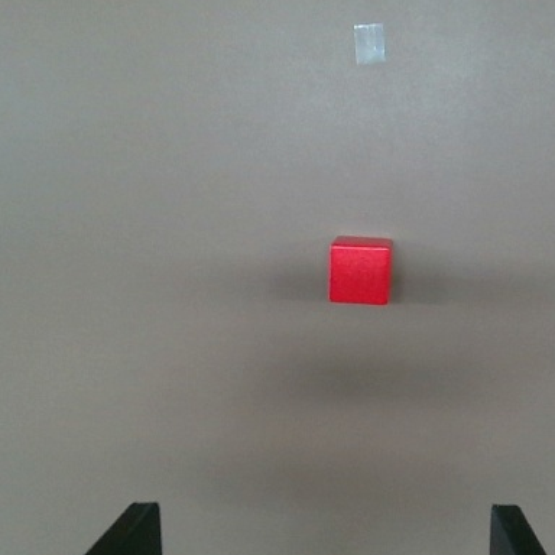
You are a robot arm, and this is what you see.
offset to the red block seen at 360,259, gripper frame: 0.8 cm to the right; 7.4 cm up; 29.8 cm forward.
